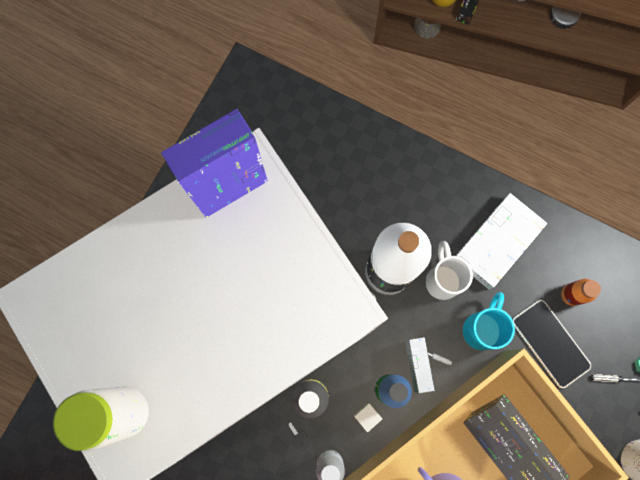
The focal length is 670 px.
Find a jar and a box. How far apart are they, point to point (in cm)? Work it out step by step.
Jar: pixel (99, 417), depth ≈ 65.9 cm
Box: pixel (217, 163), depth ≈ 70.2 cm
Offset in the image plane ≈ 27.7 cm
Depth offset = 70.2 - 65.9 = 4.3 cm
Straight-line distance = √(offset in the image plane² + depth offset²) = √(27.7² + 4.3²) = 28.0 cm
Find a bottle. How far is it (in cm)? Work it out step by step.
Pixel: (393, 390)
Edges: (386, 404), (400, 376)
Apparent size = √((400 - 386)² + (404 - 376)²) = 31 px
Physical size ≈ 5.3 cm
Depth = focal length · physical size / apparent size = 670 · 5.3 / 31 = 114.5 cm
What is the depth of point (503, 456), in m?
1.164
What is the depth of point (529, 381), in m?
1.206
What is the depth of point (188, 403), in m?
0.808
